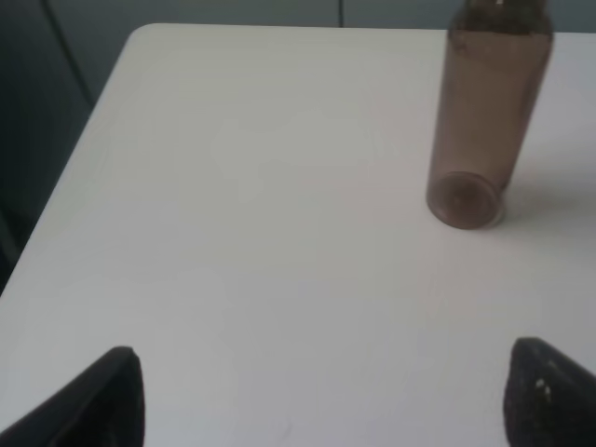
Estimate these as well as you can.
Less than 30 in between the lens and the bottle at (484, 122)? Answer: yes
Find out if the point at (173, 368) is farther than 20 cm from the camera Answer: yes
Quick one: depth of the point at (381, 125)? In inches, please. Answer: 21.4 in
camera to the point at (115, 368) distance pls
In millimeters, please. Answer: 97 mm
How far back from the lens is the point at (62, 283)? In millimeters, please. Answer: 433 mm
